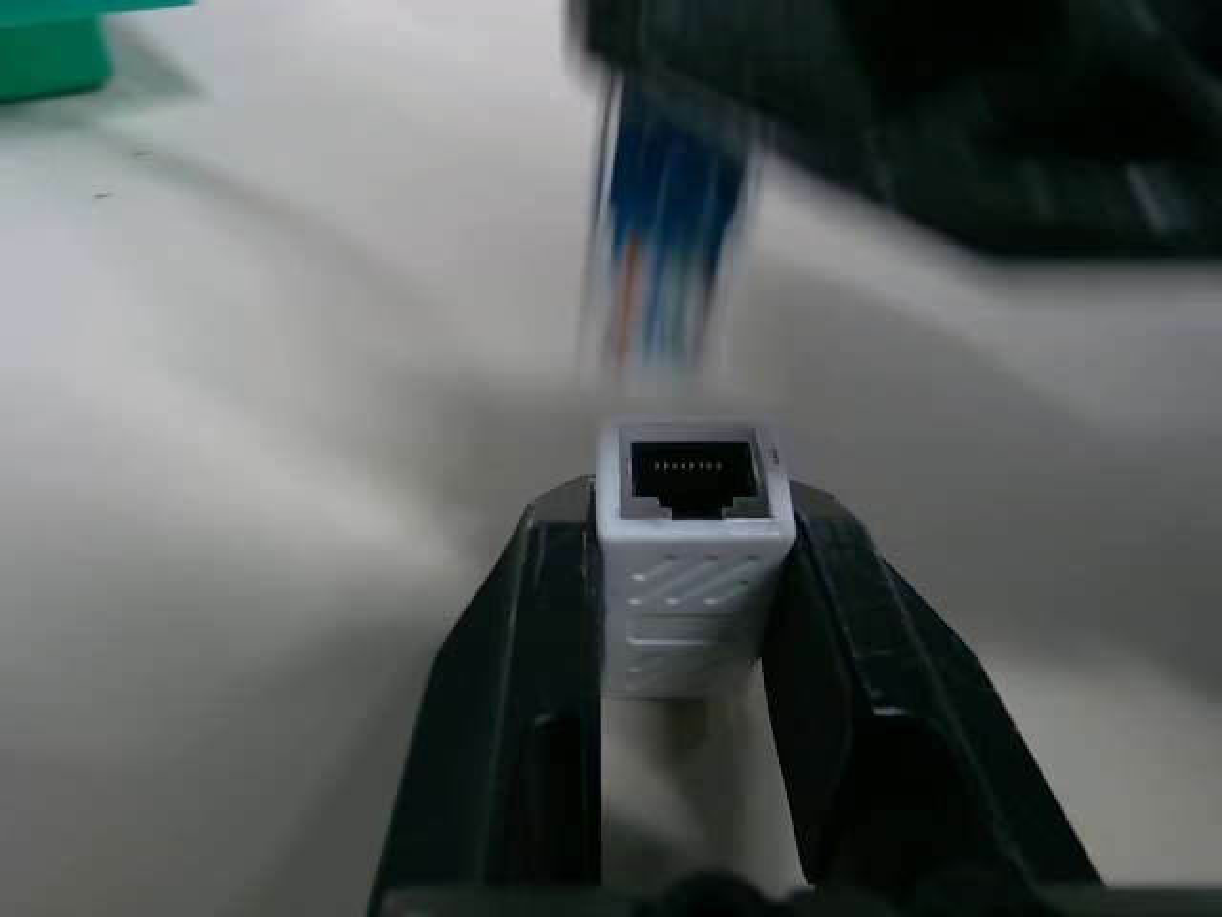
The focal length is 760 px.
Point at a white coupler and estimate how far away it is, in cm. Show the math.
Pixel: (692, 575)
Edge pixels: (604, 560), (783, 560)
Size in the image = 783 − 604 = 179 px
Actual size ≈ 1.9 cm
Distance from the camera = focal length × actual size ÷ size in the image = 760 × 1.9 ÷ 179 = 8.1 cm
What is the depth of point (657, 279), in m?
0.074
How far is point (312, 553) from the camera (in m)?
0.105
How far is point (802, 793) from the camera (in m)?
0.072
